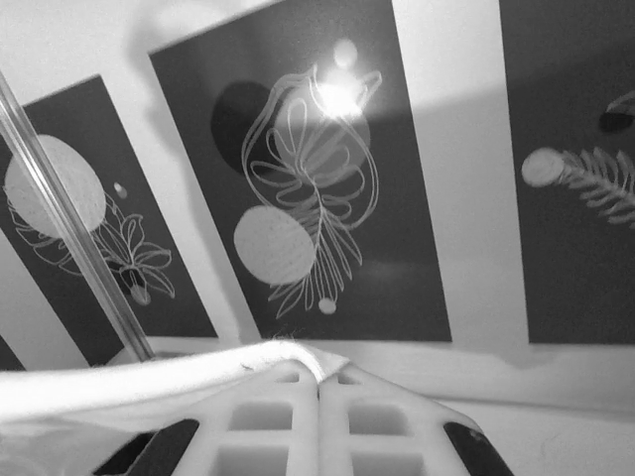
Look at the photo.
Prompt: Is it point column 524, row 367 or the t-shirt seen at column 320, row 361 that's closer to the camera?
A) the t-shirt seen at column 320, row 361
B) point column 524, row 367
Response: A

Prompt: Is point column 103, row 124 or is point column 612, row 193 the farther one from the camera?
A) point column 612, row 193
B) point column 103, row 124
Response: B

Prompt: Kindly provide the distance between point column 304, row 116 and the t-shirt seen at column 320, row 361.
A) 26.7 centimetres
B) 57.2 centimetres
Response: B

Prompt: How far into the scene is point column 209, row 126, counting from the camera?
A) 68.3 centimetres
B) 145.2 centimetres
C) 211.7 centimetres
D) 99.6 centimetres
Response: A

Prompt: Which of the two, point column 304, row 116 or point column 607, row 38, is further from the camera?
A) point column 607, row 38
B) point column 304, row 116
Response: B

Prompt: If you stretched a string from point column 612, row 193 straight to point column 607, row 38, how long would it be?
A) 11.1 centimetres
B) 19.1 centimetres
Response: B

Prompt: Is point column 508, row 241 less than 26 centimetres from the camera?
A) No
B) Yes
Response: A

